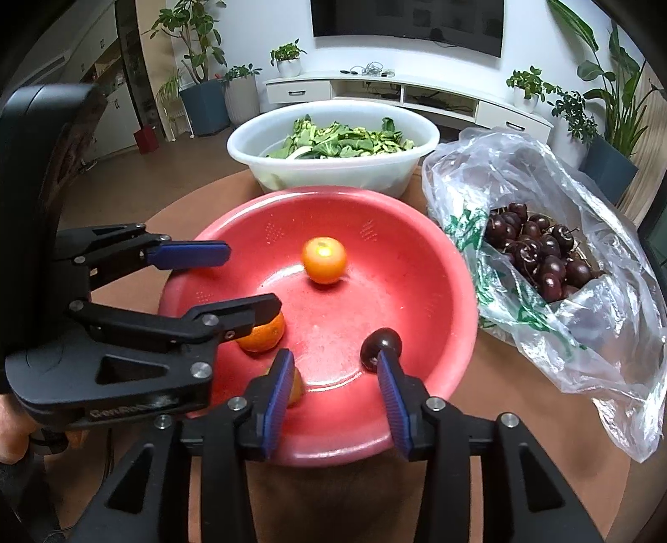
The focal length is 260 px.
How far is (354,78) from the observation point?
1.39 meters

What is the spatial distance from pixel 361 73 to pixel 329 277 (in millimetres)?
1921

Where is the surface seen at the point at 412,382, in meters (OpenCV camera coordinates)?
(0.031, 0.042, 0.089)

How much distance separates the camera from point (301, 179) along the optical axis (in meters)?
0.21

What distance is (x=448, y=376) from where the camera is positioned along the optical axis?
0.10 m

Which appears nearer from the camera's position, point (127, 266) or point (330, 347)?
point (127, 266)

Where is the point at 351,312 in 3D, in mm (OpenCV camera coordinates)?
(14, 31, 194)

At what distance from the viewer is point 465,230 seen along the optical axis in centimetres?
16.4

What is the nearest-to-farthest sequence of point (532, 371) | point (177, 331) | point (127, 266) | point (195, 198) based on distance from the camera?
point (177, 331)
point (127, 266)
point (532, 371)
point (195, 198)

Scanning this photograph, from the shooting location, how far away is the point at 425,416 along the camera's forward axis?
0.231 ft

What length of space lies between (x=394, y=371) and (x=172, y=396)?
0.09 m

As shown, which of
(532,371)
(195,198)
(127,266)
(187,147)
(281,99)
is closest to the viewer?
(127,266)

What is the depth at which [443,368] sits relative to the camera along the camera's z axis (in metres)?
0.11

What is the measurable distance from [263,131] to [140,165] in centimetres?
263.0

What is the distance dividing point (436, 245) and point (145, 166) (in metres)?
2.72

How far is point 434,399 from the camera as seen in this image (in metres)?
0.08

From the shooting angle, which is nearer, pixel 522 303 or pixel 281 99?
pixel 522 303

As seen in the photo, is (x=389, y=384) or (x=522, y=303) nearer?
(x=389, y=384)

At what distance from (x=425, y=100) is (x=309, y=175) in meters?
1.82

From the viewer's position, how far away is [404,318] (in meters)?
0.18

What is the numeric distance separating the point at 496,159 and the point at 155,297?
0.35 meters

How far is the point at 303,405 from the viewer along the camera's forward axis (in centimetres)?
14.5

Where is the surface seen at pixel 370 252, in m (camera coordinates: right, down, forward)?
(0.030, -0.016, 0.210)
